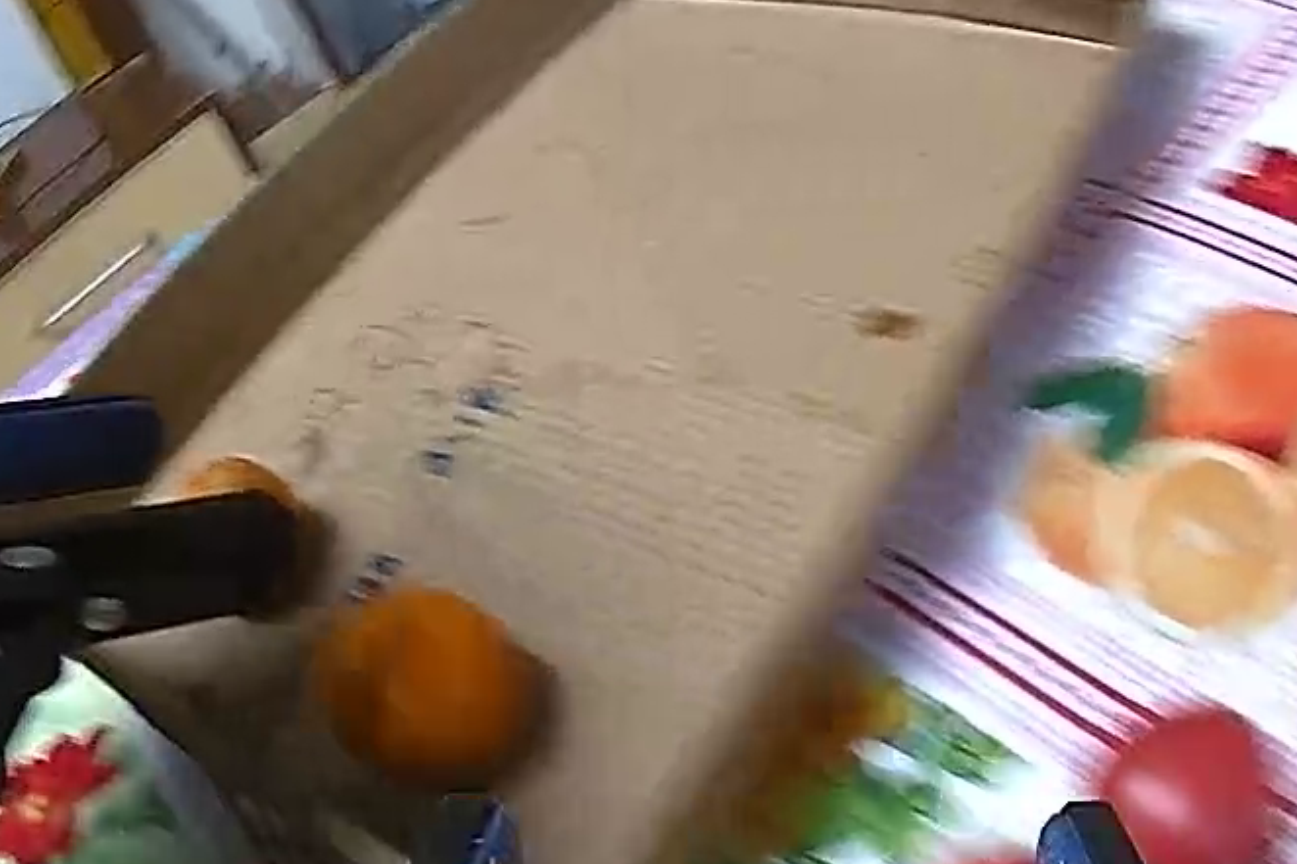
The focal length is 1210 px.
Prompt: Would the NumPy slice img[:, img.shape[1] // 2:] include the real orange at 428,690?
Response: No.

Prompt: Which way should the camera pan to bring the real orange at 428,690 to the centre of the view, right or left?
Response: Left.

